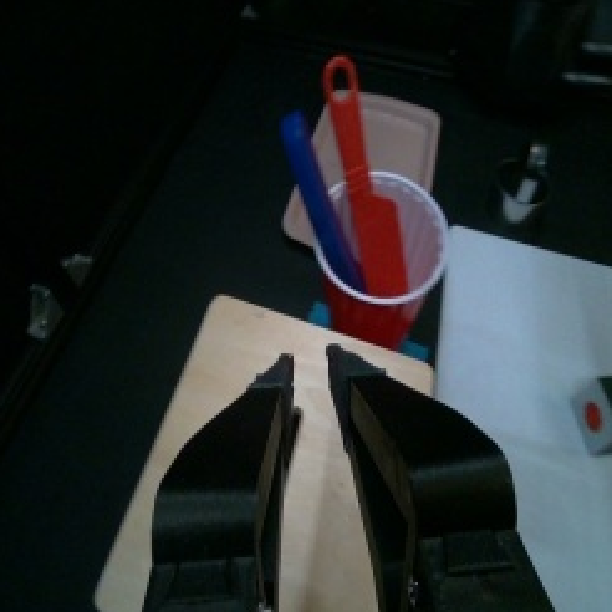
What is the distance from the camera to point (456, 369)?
37.1 cm

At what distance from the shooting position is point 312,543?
0.204 meters

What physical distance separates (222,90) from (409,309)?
0.407m

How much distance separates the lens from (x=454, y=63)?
1.845 feet

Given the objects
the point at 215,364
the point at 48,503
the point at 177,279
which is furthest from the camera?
the point at 177,279

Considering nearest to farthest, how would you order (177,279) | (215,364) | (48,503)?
(215,364), (48,503), (177,279)

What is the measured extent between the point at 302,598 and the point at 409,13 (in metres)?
0.654

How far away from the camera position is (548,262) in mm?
420

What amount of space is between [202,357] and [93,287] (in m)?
0.234

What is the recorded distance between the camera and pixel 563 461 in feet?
1.095

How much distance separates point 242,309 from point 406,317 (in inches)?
4.83

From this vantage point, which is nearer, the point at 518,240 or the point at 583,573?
the point at 583,573

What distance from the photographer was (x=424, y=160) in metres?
0.489

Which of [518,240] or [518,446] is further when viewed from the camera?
[518,240]

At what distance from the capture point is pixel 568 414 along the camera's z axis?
35.1 centimetres

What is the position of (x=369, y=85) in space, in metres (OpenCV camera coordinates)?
(0.091, -0.237, 0.556)

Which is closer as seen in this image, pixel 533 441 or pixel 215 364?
pixel 215 364

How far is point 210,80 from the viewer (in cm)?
56.0

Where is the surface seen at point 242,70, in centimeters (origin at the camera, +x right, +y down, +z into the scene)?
(-9.4, -26.1, 57.4)

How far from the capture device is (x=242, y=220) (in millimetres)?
457

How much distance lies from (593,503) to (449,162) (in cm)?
31.3

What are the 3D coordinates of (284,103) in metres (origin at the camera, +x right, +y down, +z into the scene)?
(-0.029, -0.212, 0.542)

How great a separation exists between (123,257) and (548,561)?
459mm
